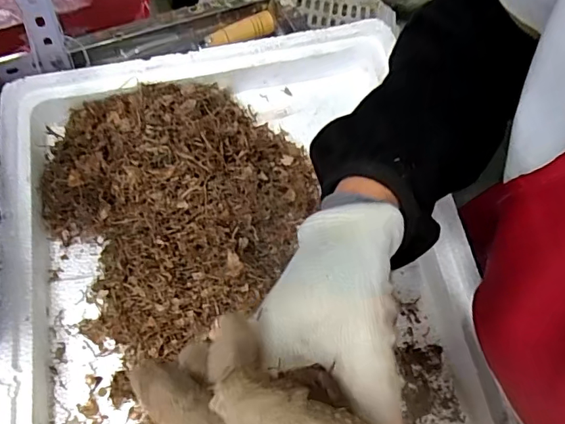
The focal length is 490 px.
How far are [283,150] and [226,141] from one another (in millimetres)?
57

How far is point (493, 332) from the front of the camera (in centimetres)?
29.5

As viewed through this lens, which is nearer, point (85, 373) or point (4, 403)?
point (4, 403)

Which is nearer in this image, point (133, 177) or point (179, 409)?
point (179, 409)

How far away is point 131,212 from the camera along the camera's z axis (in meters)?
0.414

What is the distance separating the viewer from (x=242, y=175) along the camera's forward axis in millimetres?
433

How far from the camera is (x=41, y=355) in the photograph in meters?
0.374

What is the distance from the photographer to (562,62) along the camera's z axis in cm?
24.4

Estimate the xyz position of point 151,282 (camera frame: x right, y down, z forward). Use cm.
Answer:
(-10.8, 5.8, 38.3)

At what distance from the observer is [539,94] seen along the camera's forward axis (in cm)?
25.7

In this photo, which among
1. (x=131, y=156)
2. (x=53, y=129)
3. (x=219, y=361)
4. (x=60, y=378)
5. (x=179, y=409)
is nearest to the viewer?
(x=179, y=409)

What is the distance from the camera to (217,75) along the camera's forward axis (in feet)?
1.577

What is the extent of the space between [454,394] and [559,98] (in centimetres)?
24.0

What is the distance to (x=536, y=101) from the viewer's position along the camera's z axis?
0.258 meters

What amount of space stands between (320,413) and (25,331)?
277mm

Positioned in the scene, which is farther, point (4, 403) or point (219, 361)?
point (4, 403)

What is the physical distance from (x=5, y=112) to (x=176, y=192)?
0.194 meters

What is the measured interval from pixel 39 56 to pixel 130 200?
0.740 feet

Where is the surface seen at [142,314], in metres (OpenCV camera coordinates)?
(-0.117, 0.085, 0.385)

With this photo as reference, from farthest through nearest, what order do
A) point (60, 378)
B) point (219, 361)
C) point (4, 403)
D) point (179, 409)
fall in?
1. point (60, 378)
2. point (4, 403)
3. point (219, 361)
4. point (179, 409)

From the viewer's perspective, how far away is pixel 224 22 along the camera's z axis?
0.590m

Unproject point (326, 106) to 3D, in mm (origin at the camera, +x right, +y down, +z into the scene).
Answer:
(41, -102, 500)

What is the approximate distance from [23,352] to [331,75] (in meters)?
0.381
